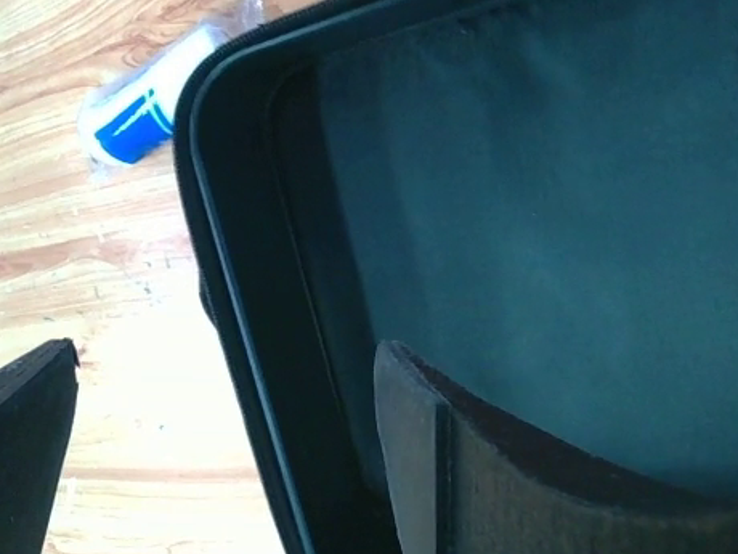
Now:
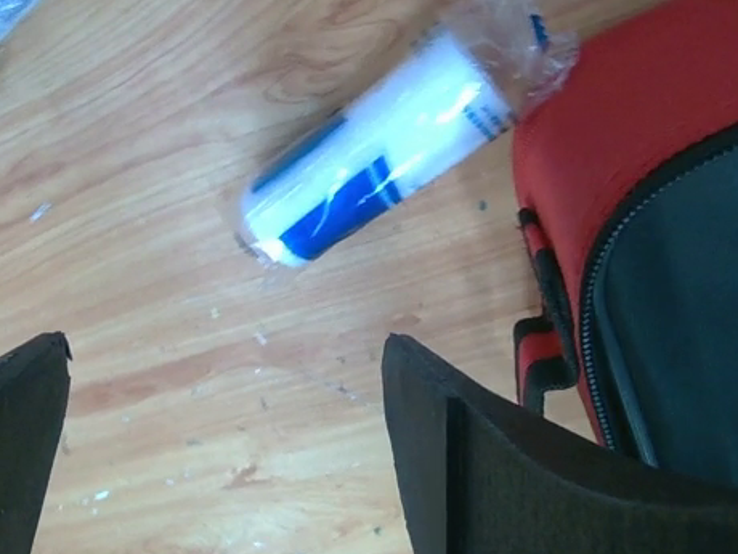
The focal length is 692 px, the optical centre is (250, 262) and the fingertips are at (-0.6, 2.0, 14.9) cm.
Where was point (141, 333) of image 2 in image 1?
[29, 219]
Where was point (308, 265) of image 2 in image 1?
[134, 182]
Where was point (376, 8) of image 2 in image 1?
[187, 14]
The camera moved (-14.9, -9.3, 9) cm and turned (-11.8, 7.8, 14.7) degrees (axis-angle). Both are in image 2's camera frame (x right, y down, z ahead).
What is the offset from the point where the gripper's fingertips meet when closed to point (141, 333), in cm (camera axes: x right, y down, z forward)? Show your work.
In image 1: (29, 219)
Lens distortion: small
With the camera's turn undone = (29, 219) rotated by (11.8, -7.8, -14.7) degrees = (-110, 143)
Parallax in x = -110 - 141 = -251 px
Pixels from centre = -110 - 250 = -360 px
Depth = (focal length * move right - pixels from centre * move ahead) / parallax = (692 * (-14.9) - (-360) * 9) / (-251) = (-10310.8 - (-3240)) / (-251) = -7070.8 / (-251) = 28.2 cm
Right of the camera = (x - centre x) * depth / focal length = (141 - 250) * 28.2 / 692 = -4.4 cm
Down from the camera = (y - centre y) * depth / focal length = (333 - 262) * 28.2 / 692 = 2.9 cm
From the fingertips = (right, down, depth) - fingertips = (-4.4, 2.9, 28.2) - (-0.6, 2.0, 14.9) = (-3.8, 0.9, 13.3) cm
Between the fingers? no
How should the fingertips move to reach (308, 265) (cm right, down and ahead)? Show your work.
In image 1: (134, 182)
Lens distortion: small
With the camera's turn undone = (134, 182) rotated by (11.8, -7.8, -14.7) degrees = (-10, 76)
Parallax in x = -10 - 308 = -318 px
Pixels from centre = -10 - 250 = -260 px
Depth = (focal length * move right - pixels from centre * move ahead) / parallax = (692 * (-14.9) - (-260) * 9) / (-318) = (-10310.8 - (-2340)) / (-318) = -7970.8 / (-318) = 25.1 cm
Right of the camera = (x - centre x) * depth / focal length = (308 - 250) * 25.1 / 692 = 2.1 cm
Down from the camera = (y - centre y) * depth / focal length = (265 - 262) * 25.1 / 692 = 0.1 cm
From the fingertips = (right, down, depth) - fingertips = (2.1, 0.1, 25.1) - (-0.6, 2.0, 14.9) = (2.7, -1.9, 10.2) cm
Between the fingers? no
